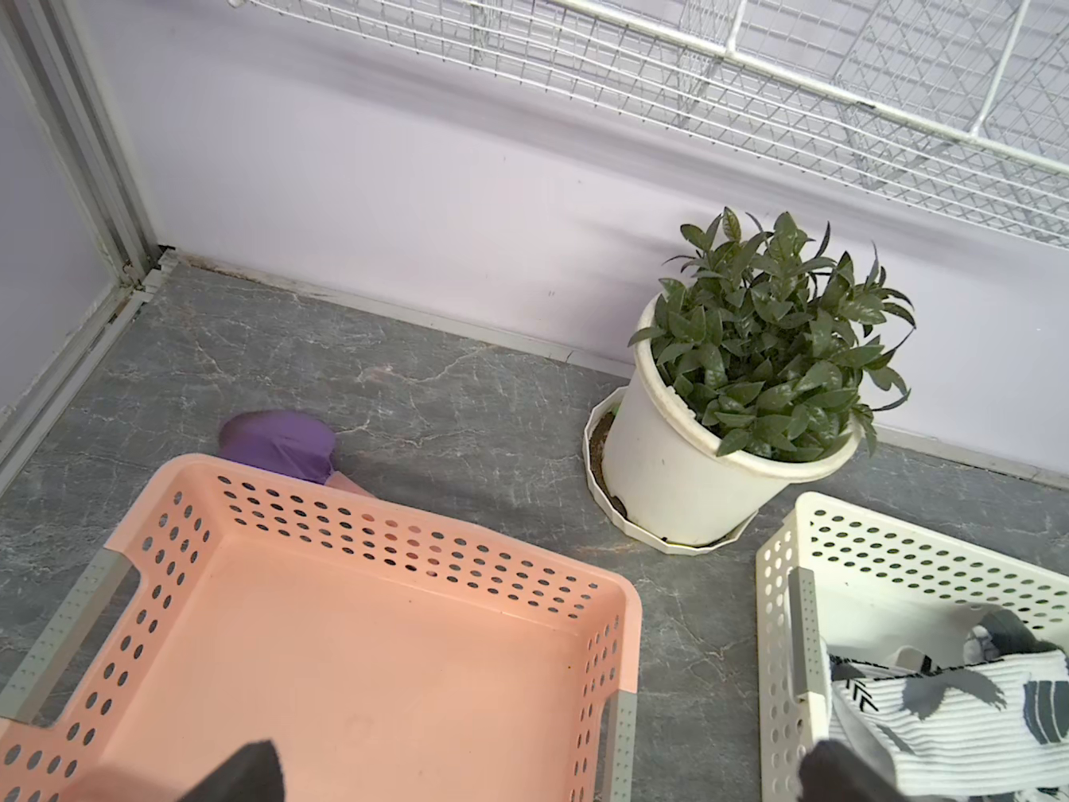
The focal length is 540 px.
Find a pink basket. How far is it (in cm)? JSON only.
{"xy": [420, 530], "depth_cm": 34.2}
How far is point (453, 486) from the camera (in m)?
0.445
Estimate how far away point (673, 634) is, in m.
0.418
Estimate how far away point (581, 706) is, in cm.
35.6
